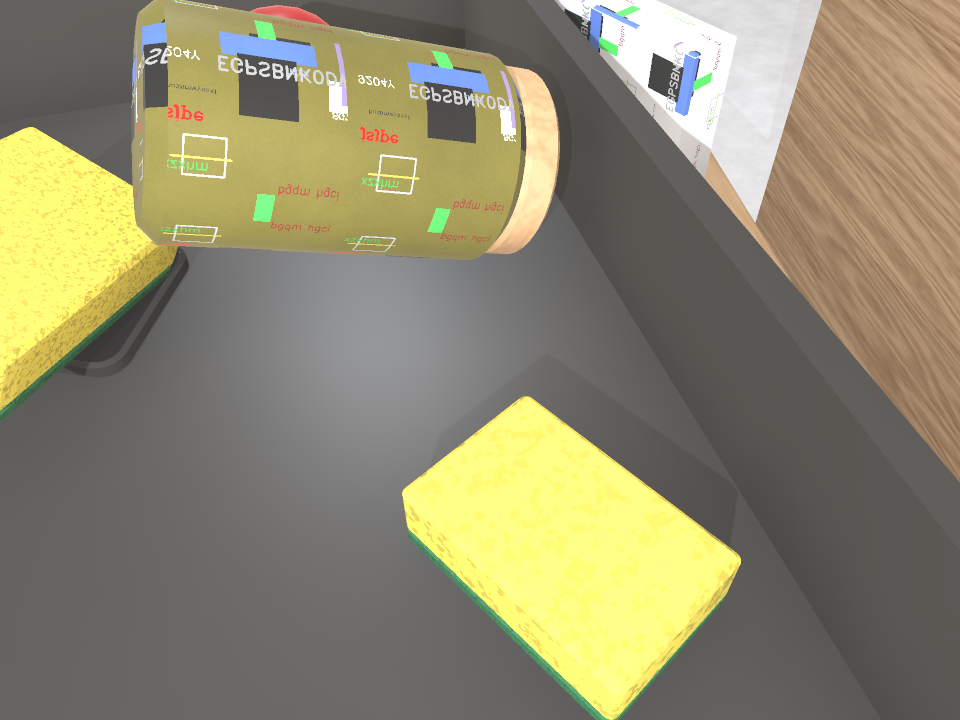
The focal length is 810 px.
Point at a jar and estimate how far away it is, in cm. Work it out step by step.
Pixel: (332, 139)
Endpoints: (339, 253), (350, 29)
Apparent size = √((350 - 339)² + (253 - 29)²) = 224 px
True size ≈ 7.9 cm
Depth = focal length × true size / apparent size = 810 × 7.9 / 224 = 28.6 cm
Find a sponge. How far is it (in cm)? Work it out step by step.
Pixel: (569, 554)
Endpoints: (465, 442), (680, 650)
Apparent size = √((680 - 465)² + (650 - 442)²) = 299 px
True size ≈ 8.7 cm
Depth = focal length × true size / apparent size = 810 × 8.7 / 299 = 23.6 cm
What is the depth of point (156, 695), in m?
0.233
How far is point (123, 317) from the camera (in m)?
0.324
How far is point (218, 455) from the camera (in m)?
0.289
